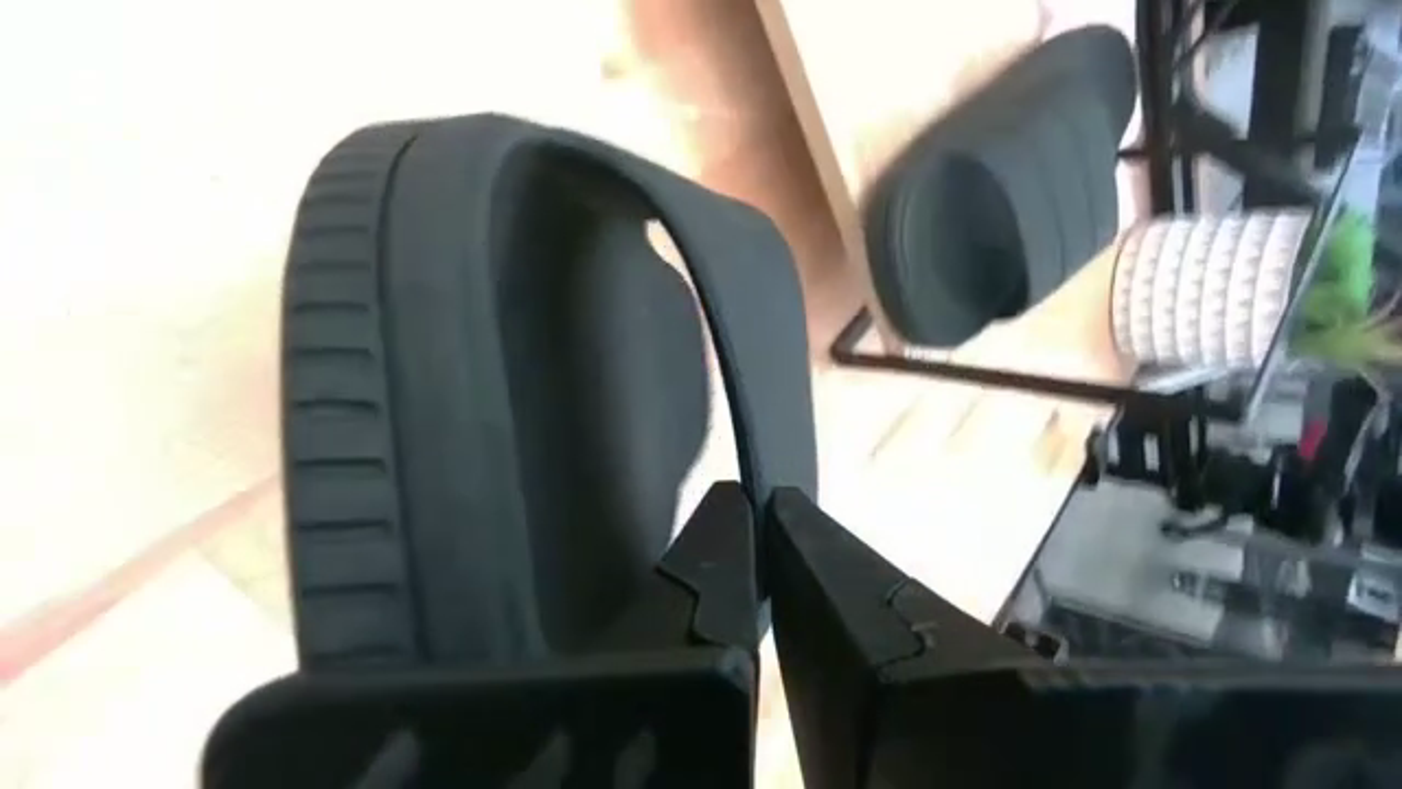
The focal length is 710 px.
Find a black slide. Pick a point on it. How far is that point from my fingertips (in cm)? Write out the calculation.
Where the fingertips would meet: pixel (772, 525), depth ~ 11.0 cm
Black slide: pixel (991, 209), depth ~ 29.0 cm
Forward = object depth - fingertip depth = 29.0 - 11.0 = 18.0 cm
Right of the fingertips ~ 10.7 cm
Down from the fingertips ~ -9.8 cm
Distance = sqrt(forward**2 + right**2 + down**2) = sqrt(18.0**2 + 10.7**2 + (-9.8)**2) = 23.1 cm
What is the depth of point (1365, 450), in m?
0.72
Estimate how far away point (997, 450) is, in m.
0.51
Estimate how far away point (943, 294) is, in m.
0.30
